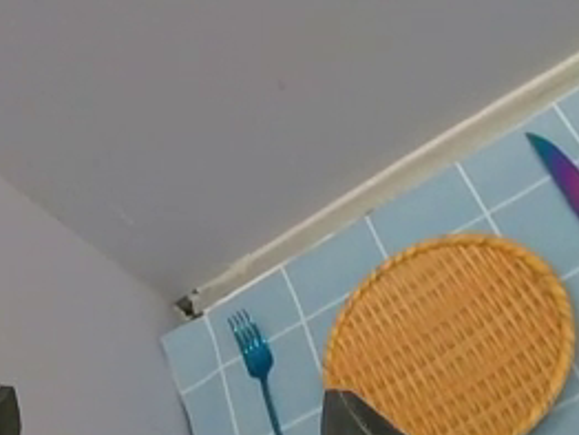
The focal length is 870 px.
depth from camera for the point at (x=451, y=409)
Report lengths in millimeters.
581
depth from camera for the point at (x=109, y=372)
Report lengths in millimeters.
651
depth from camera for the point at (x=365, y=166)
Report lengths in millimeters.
756
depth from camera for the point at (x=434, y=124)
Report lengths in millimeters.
738
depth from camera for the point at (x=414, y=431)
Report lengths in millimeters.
583
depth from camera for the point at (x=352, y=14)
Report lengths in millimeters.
642
